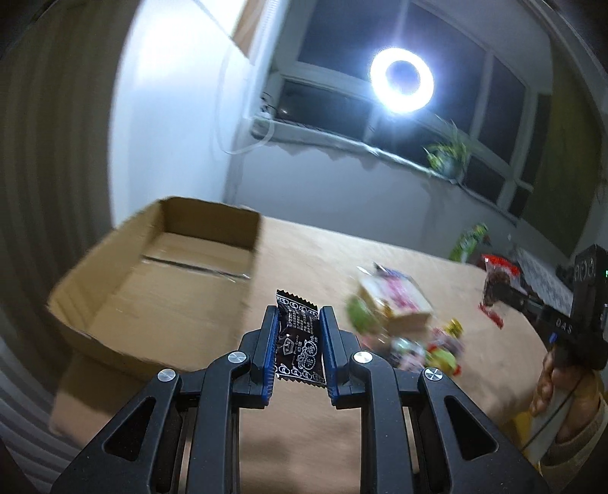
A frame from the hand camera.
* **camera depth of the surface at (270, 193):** 0.855 m
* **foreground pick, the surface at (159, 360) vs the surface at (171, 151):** The surface at (159, 360)
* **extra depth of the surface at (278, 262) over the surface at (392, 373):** 0.283 m
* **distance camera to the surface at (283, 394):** 0.176 m
